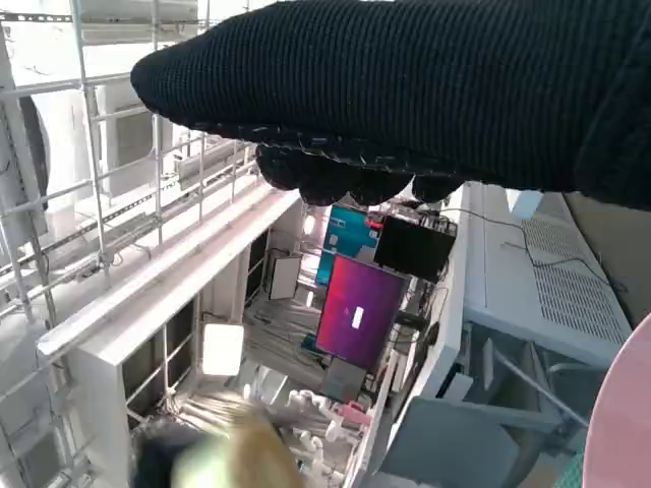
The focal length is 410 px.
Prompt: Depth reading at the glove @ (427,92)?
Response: about 58 mm

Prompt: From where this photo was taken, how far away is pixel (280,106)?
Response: about 68 mm

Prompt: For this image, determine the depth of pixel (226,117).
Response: about 73 mm

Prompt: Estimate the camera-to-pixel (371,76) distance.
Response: about 61 mm

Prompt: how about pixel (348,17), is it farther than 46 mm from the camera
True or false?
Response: true

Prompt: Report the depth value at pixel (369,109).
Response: about 62 mm

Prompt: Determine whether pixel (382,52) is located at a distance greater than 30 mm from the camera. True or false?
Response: true

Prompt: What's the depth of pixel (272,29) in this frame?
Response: about 66 mm

